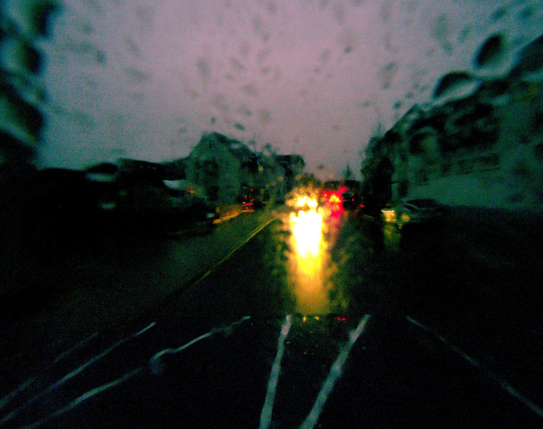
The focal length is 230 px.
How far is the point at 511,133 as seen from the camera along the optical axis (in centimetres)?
937

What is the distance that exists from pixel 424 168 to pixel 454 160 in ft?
12.5

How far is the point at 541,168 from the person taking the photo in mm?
8277

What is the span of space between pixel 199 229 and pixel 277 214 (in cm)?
1135

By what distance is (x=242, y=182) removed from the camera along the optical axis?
38705 mm

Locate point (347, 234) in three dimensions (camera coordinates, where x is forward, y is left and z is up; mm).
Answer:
(9960, -3312, -856)

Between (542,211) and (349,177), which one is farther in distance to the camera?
(349,177)

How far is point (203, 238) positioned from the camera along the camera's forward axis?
948cm

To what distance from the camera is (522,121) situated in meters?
8.80

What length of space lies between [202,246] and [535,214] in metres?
13.0

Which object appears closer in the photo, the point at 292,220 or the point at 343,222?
the point at 343,222

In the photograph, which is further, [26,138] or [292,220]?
[292,220]

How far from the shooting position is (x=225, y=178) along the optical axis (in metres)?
39.6

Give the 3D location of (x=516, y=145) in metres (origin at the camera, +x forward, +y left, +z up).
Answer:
(9.13, -10.68, 2.97)

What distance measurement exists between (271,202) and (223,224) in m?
35.0

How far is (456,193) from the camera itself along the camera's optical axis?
13.3 metres

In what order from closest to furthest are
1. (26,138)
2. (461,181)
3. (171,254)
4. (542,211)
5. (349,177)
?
(26,138) → (171,254) → (542,211) → (461,181) → (349,177)

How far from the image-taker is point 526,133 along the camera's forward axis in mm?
8688

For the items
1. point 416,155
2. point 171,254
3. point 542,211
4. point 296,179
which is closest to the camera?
point 171,254

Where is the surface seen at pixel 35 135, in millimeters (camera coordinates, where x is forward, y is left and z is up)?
(3022, 2881, 976)

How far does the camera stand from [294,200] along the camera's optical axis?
5749 centimetres

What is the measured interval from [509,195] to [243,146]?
4387 cm

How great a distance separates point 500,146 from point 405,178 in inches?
416
